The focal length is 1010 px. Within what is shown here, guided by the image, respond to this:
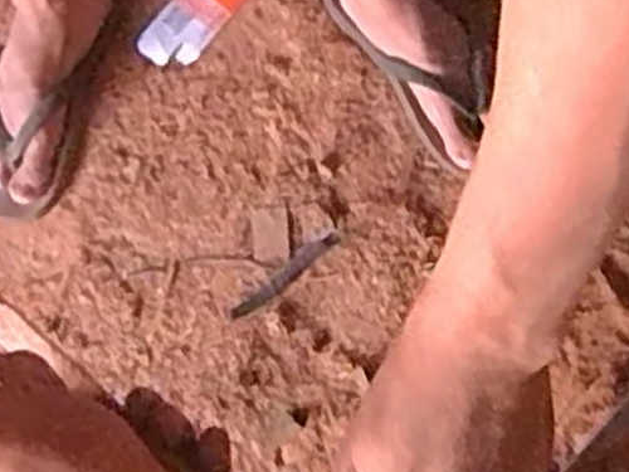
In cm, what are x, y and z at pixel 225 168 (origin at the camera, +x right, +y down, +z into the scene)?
(-8.7, -6.8, 104.7)

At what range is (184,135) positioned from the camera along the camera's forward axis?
1.063 metres

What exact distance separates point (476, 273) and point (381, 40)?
666 mm

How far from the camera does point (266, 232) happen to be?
102.0cm

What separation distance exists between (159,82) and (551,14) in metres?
0.812

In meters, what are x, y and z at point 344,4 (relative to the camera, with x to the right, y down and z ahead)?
(0.033, -0.243, 1.076)

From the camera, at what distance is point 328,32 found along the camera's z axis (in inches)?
42.37

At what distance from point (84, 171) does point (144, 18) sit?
17.6 centimetres

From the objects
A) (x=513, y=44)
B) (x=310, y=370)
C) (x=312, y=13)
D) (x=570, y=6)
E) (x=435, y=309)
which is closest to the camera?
(x=570, y=6)

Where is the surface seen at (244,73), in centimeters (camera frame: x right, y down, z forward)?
(-7.0, -16.8, 107.6)

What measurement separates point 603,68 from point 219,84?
2.627 feet

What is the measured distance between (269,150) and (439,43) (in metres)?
0.203

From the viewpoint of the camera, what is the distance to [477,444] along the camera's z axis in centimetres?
39.6

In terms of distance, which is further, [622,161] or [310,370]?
[310,370]

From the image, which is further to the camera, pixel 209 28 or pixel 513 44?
pixel 209 28

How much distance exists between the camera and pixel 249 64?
1.077 metres

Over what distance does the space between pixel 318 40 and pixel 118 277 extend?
317 mm

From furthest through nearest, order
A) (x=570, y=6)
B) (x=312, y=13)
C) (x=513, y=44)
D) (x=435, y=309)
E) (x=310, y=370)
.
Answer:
(x=312, y=13) → (x=310, y=370) → (x=435, y=309) → (x=513, y=44) → (x=570, y=6)

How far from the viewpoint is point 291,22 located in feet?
3.552

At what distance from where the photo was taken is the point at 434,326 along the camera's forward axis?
1.293 ft

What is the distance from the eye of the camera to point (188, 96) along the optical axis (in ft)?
3.536

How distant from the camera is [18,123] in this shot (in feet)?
3.409

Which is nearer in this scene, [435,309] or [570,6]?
[570,6]
